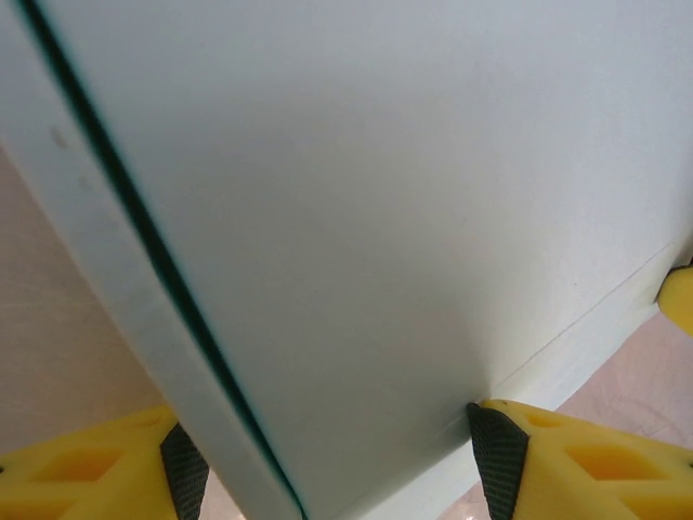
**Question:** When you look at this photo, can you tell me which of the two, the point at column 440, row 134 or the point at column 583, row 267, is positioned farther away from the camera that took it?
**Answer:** The farther one is the point at column 583, row 267.

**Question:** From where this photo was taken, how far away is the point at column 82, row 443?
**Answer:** It's roughly 70 mm from the lens.

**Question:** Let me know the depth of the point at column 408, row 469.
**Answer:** 94 mm from the camera.

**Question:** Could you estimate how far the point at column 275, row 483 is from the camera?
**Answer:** It's 75 mm away.

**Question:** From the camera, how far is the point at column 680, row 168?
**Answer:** Its depth is about 110 mm.

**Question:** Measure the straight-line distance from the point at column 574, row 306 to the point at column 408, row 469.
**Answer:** They're about 57 mm apart.

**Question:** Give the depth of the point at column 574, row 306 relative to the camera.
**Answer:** It's about 105 mm away.

